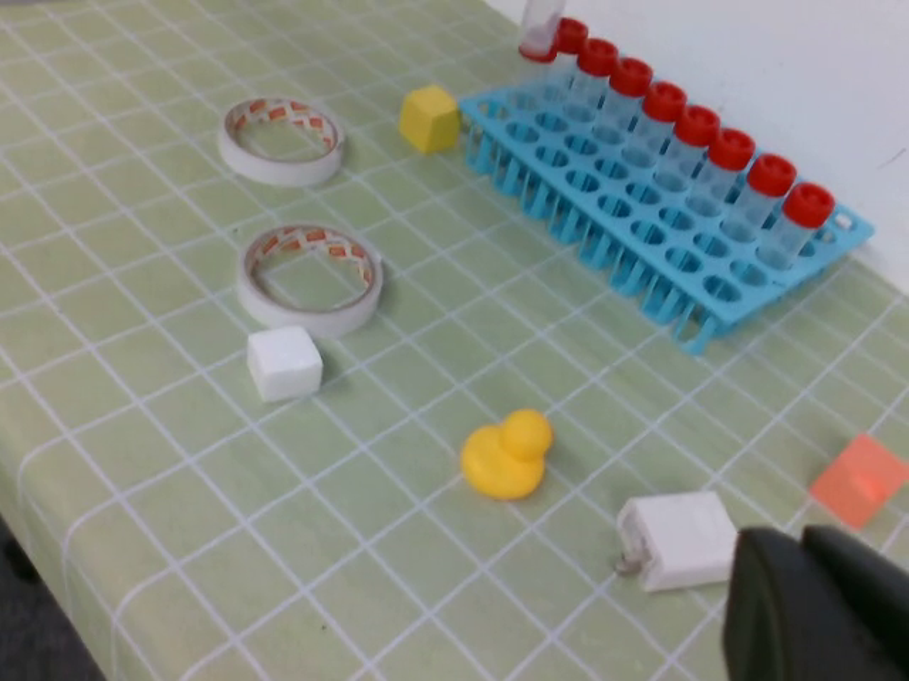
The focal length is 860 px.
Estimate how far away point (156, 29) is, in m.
0.727
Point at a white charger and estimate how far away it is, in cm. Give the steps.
Position in the image: (681, 536)
Opposite edges: (672, 493), (681, 588)
Span in the image = √((681 - 672)² + (588 - 493)²) = 95 px
Real span ≈ 5.0 cm
Distance from the camera = focal length × real span / span in the image = 860 × 5.0 / 95 = 45.3 cm
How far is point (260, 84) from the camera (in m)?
0.706
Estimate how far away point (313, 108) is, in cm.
67.3
